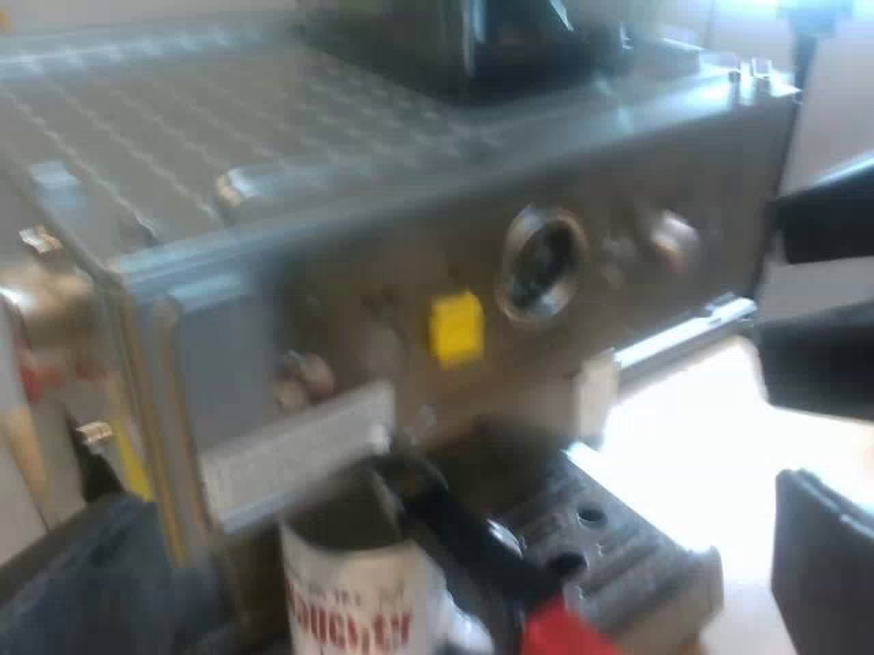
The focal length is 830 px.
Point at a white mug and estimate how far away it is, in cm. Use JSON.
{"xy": [369, 601], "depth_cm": 37.4}
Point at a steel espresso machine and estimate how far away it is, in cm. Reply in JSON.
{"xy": [337, 232], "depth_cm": 24.1}
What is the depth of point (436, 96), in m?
0.330
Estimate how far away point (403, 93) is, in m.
0.337
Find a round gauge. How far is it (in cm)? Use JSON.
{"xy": [544, 253], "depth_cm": 30.1}
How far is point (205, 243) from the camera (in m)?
0.223
